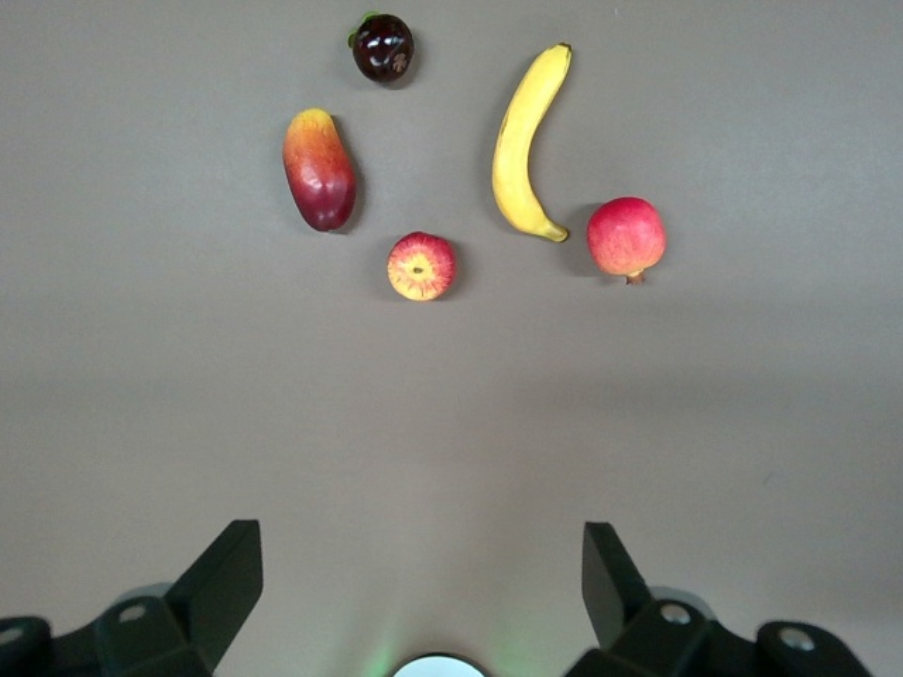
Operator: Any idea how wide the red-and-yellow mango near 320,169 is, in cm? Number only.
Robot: 6.8
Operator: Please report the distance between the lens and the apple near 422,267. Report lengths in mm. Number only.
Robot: 547
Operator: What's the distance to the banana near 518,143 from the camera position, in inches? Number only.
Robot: 21.4
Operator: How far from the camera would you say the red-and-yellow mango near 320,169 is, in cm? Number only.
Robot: 54.0
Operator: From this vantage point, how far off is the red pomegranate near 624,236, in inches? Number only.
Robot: 20.6
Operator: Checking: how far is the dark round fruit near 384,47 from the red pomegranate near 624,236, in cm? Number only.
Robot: 29.2
